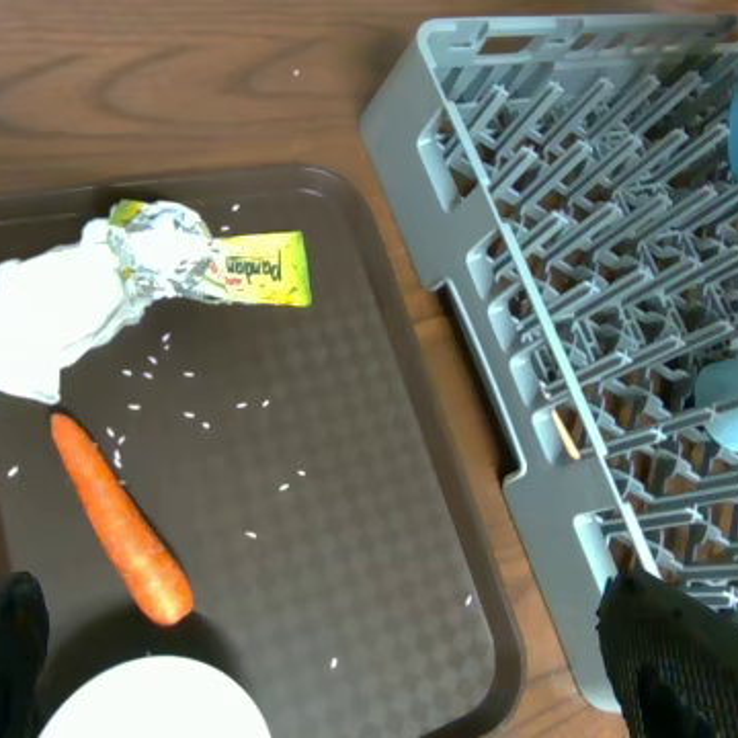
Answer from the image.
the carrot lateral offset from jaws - 9.9 cm to the left
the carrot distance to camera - 36.5 cm
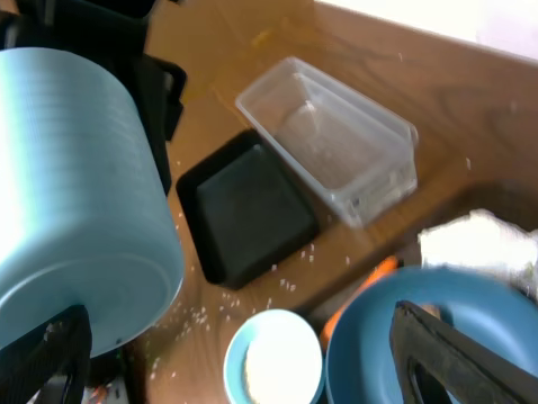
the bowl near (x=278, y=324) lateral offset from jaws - 4.6 cm to the right
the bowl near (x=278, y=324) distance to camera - 43.4 cm
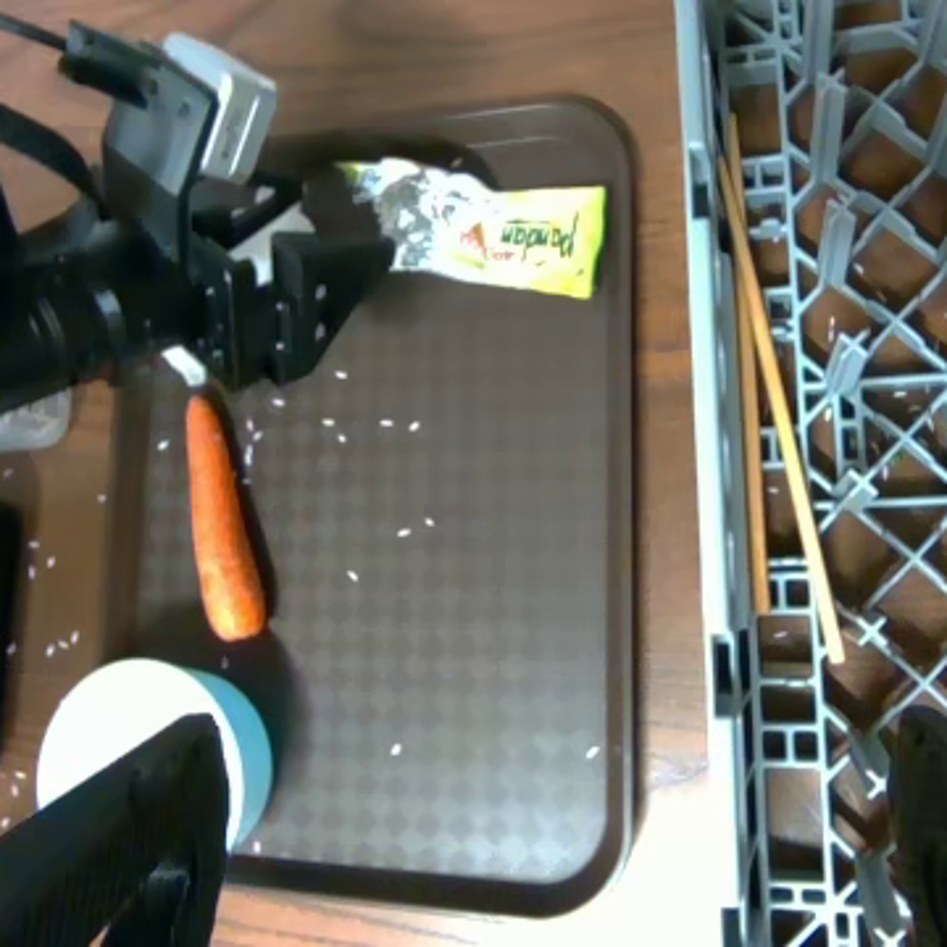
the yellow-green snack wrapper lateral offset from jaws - 3.6 cm to the left
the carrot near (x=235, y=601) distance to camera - 44.2 cm
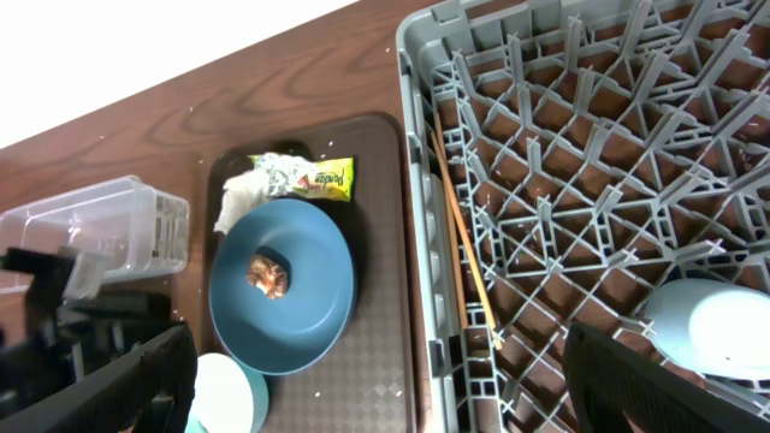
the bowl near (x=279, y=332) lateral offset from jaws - 13.0 cm to the left
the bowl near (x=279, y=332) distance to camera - 49.2 cm
